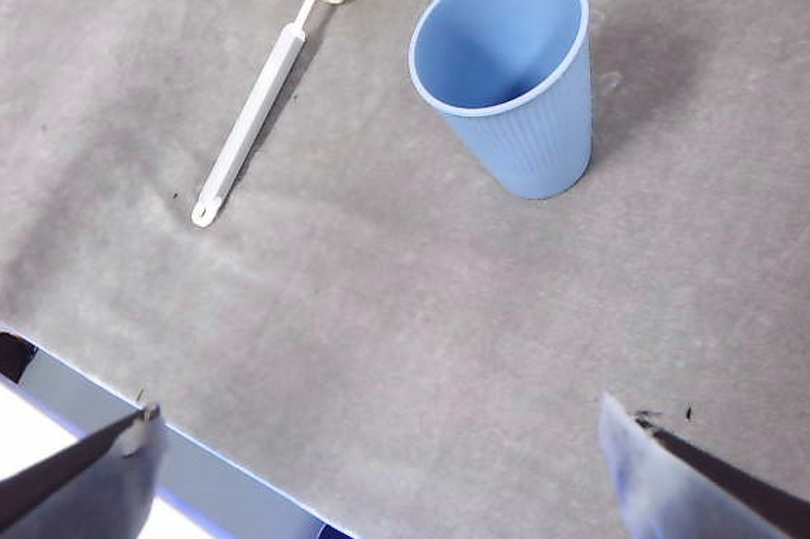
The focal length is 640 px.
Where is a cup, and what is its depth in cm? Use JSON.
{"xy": [498, 51], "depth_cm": 34.7}
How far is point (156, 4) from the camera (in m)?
0.592
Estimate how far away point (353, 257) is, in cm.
41.3
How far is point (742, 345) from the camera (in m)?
0.305
